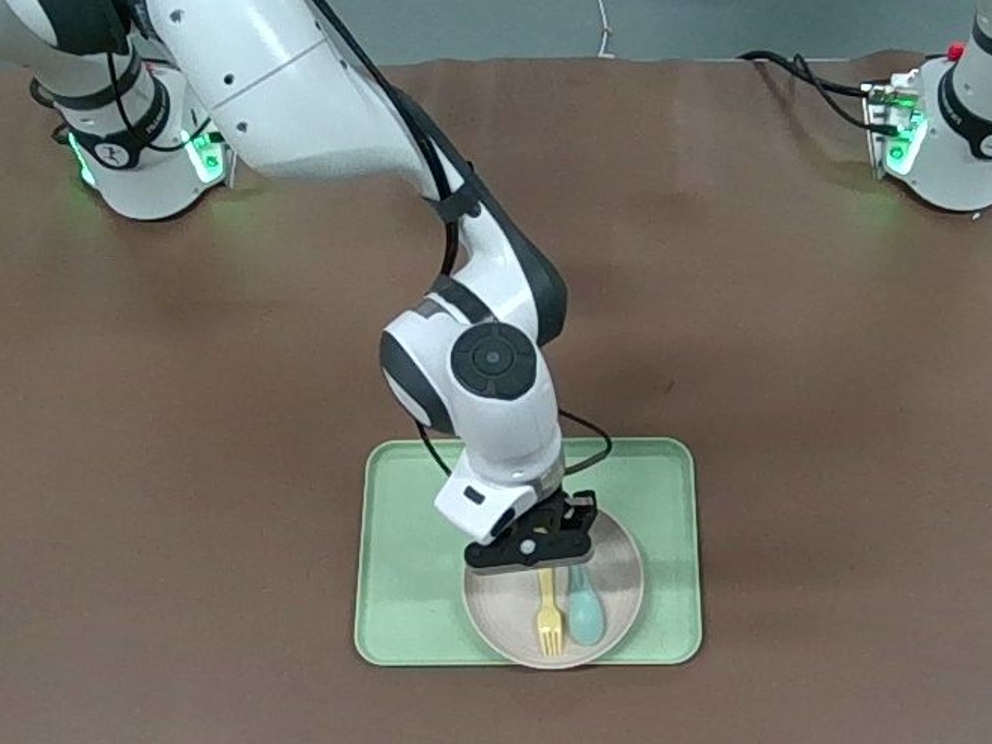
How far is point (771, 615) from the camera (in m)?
1.100
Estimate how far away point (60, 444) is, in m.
1.197
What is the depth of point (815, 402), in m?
1.194
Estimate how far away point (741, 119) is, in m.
1.349
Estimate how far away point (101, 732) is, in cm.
106.8
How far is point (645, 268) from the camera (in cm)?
125.6
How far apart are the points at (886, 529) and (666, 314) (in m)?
0.374
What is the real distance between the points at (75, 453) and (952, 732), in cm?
105.2
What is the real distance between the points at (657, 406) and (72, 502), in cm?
70.0
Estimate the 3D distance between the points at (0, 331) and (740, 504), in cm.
94.6
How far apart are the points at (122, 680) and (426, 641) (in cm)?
33.5
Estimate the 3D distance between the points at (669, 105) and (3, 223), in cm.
90.1
